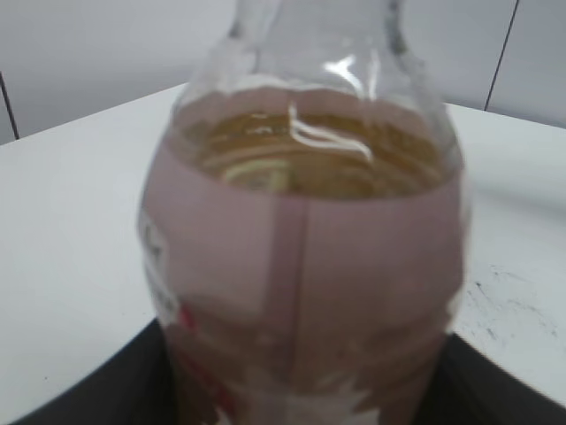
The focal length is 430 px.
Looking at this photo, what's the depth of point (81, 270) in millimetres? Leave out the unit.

270

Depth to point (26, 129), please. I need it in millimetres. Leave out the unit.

459

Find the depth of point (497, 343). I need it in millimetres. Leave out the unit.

228

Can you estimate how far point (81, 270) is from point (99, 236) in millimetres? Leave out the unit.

33

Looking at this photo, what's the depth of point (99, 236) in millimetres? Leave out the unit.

297

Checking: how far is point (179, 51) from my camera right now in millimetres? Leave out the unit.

545

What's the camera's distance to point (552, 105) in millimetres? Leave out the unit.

491

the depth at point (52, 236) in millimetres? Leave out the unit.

291

